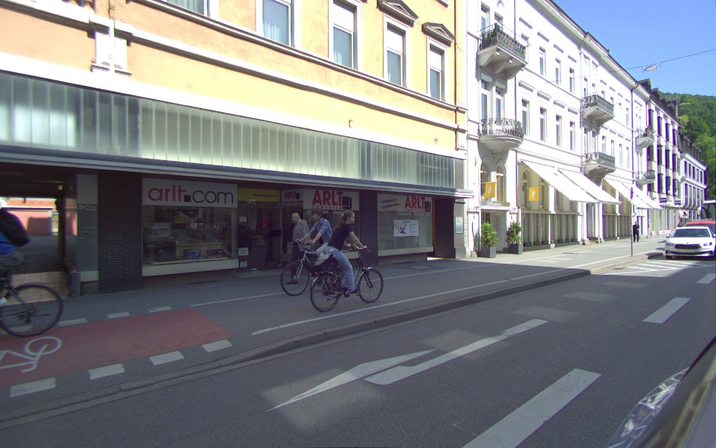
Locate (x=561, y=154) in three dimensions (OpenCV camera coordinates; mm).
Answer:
(13599, -4127, 24196)

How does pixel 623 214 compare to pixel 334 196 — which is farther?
pixel 623 214

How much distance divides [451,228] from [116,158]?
1271 centimetres

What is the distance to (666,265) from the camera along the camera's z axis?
14.2 metres

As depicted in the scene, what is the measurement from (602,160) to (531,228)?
953cm

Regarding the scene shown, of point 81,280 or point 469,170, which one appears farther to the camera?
point 469,170

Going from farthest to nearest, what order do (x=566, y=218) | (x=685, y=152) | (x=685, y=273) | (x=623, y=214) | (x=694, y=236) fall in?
(x=685, y=152) → (x=623, y=214) → (x=566, y=218) → (x=694, y=236) → (x=685, y=273)

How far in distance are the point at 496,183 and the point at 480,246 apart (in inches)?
117

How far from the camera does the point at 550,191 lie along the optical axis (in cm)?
2304

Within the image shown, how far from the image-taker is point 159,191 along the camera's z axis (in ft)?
28.3

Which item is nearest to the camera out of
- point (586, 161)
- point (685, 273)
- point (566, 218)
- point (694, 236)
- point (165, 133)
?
point (165, 133)

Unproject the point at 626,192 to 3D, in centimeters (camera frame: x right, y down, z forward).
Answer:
(2129, -204, 2881)

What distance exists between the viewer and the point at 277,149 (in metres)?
11.5

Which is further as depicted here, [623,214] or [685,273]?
[623,214]

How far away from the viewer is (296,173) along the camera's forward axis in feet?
32.1

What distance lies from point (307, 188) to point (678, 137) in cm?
5942

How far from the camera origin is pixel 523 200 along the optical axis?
2067cm

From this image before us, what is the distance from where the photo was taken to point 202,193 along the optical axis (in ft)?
30.3

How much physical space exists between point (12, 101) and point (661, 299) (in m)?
13.2

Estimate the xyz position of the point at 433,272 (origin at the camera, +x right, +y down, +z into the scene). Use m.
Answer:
(2.42, 1.54, 11.22)

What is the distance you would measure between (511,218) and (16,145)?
19370 millimetres

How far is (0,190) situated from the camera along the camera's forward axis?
11.1 m

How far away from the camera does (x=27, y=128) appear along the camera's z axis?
288 inches
